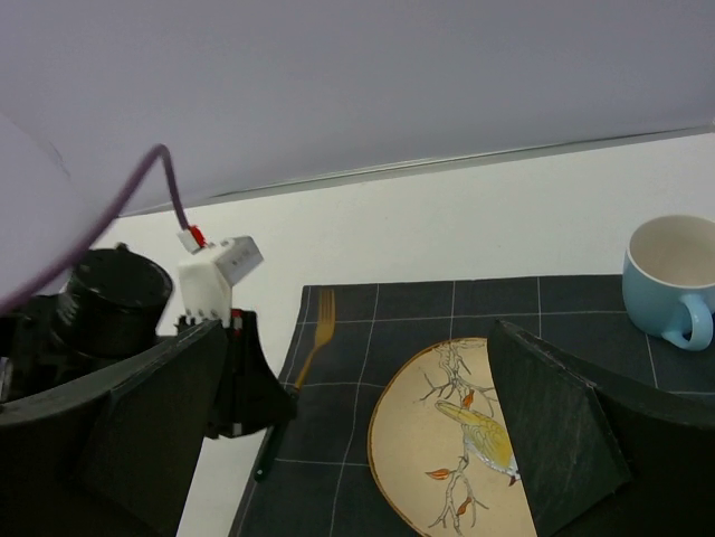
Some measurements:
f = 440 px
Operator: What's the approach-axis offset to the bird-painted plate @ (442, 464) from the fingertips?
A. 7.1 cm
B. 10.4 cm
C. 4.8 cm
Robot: C
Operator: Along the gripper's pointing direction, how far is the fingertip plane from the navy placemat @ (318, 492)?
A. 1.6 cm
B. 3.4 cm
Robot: B
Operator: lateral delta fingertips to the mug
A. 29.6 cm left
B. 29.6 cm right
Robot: B
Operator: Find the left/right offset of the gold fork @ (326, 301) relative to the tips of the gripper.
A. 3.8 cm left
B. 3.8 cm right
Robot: A
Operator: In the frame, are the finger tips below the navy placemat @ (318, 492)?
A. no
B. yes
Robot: A
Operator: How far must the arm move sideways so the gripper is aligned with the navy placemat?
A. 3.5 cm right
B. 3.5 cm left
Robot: B
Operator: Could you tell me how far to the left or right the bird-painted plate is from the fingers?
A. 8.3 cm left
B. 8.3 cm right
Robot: B
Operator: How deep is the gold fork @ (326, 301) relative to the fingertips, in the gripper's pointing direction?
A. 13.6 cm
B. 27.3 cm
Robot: B
